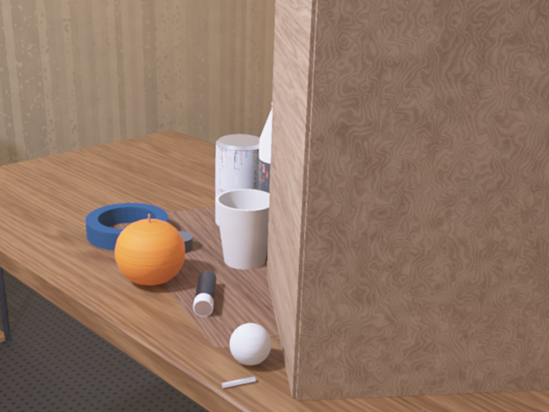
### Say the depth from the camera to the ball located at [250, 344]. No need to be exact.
Roughly 69 cm

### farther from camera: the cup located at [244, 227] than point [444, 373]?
Yes

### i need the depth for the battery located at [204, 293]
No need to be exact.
Roughly 80 cm

